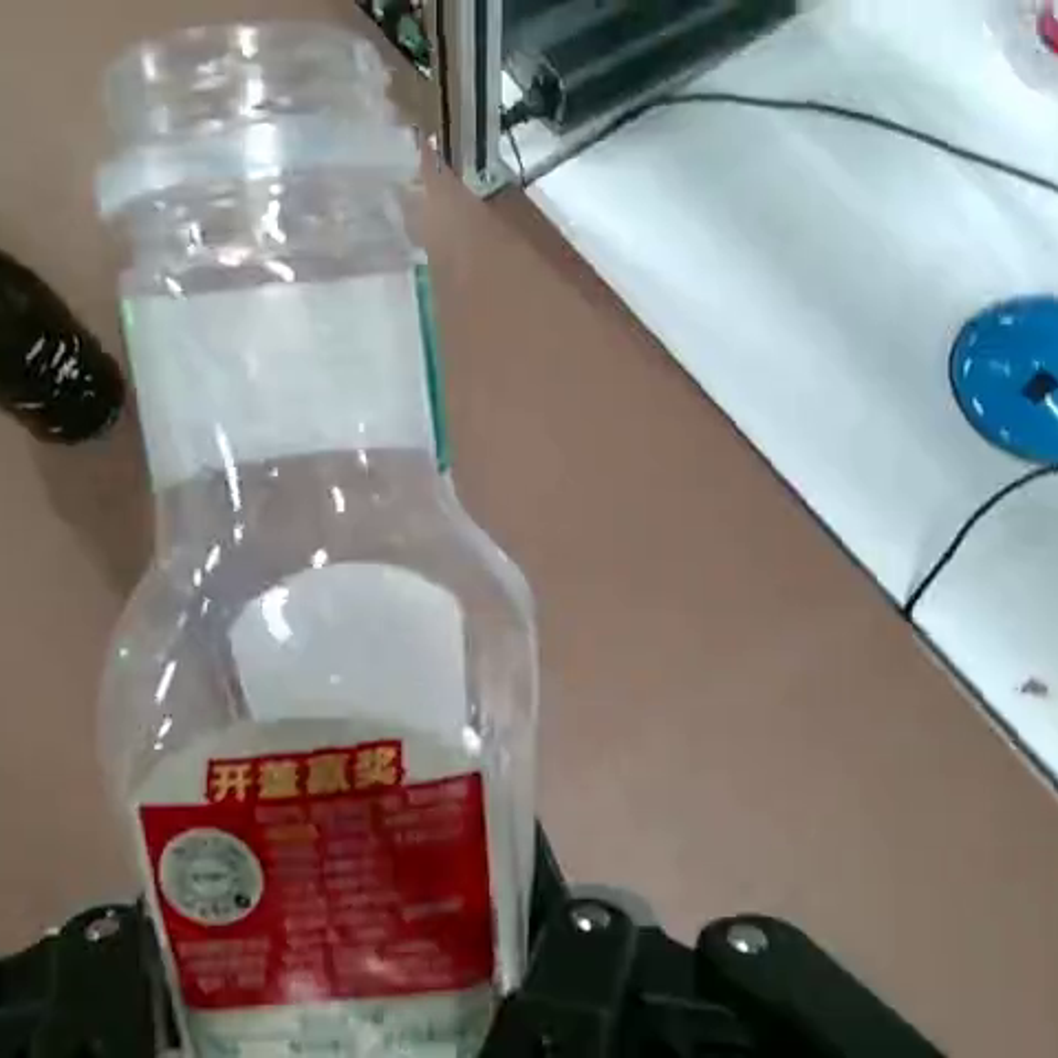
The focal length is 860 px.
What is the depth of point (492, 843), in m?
0.105
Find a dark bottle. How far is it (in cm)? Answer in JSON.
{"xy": [5, 331], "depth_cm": 53.9}
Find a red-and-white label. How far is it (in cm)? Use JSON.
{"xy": [322, 880], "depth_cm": 10.2}
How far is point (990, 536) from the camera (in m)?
0.597
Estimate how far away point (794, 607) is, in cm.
59.1
